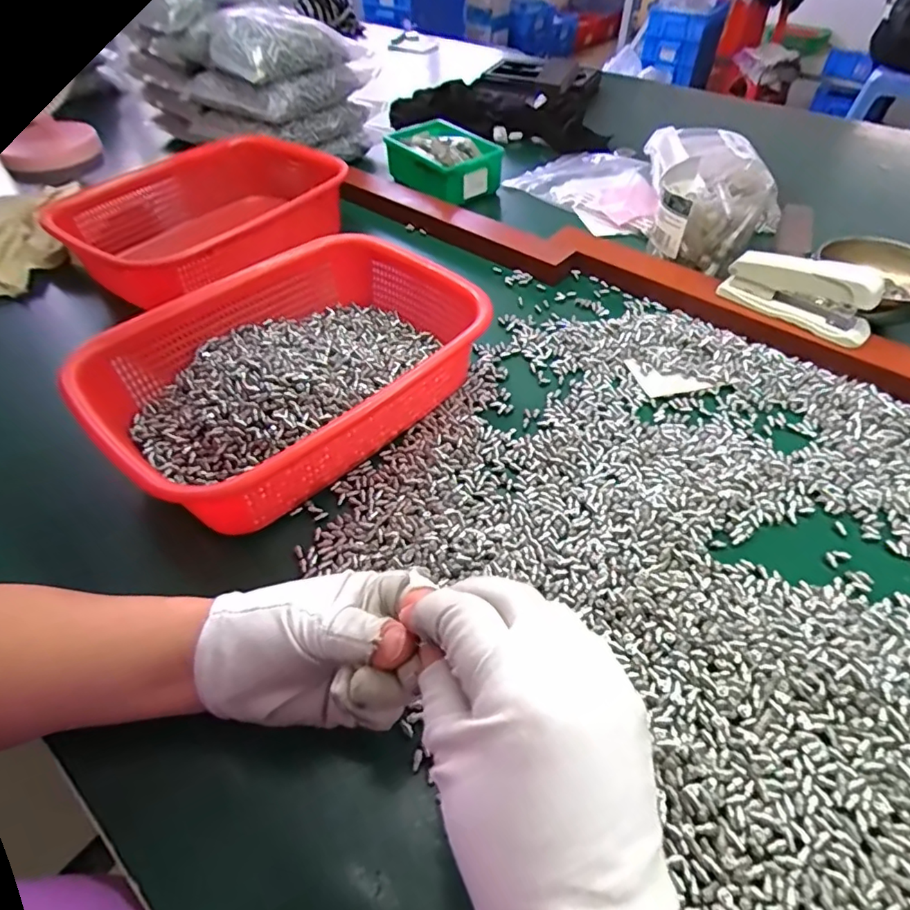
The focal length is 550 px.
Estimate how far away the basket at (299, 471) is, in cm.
43.3
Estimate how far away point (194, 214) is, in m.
0.56
